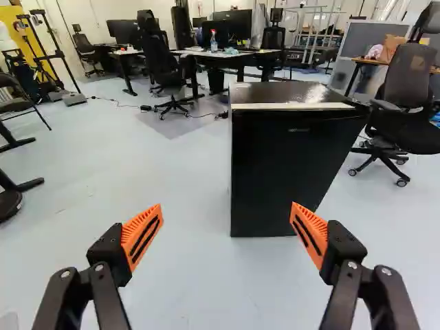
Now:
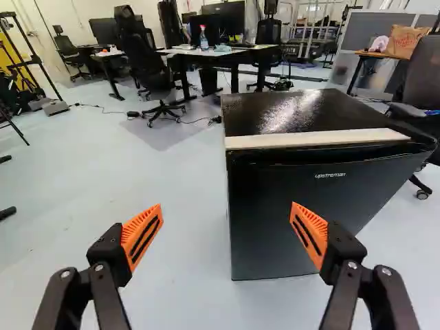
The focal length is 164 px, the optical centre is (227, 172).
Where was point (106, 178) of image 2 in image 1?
[123, 159]
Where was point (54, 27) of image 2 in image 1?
[73, 25]
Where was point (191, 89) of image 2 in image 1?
[199, 88]
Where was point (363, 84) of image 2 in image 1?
[359, 89]
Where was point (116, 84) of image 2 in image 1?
[130, 80]
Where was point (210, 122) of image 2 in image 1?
[216, 117]
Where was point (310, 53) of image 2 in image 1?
[313, 60]
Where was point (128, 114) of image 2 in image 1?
[142, 107]
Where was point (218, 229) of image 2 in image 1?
[221, 200]
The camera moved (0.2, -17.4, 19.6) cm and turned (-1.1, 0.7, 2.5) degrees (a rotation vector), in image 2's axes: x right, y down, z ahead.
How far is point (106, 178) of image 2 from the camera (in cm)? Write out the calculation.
Match in image 1: (123, 159)
Lens distortion: small
Without the rotation = (123, 159) rotated by (1.1, -0.7, -2.5) degrees = (119, 160)
Parallax in y = 160 - 178 = -18 px
Pixels from centre = 160 - 172 = -12 px
Depth = (focal length * move down - pixels from centre * move ahead) / parallax = (164 * (-17.4) - (-12) * 19.6) / (-18) = (-2853.6 - (-235.2)) / (-18) = -2618.4 / (-18) = 145.5 cm
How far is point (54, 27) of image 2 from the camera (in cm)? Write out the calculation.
Match in image 1: (73, 25)
Lens distortion: too large to triangulate
Estimated depth: about 363.3 cm
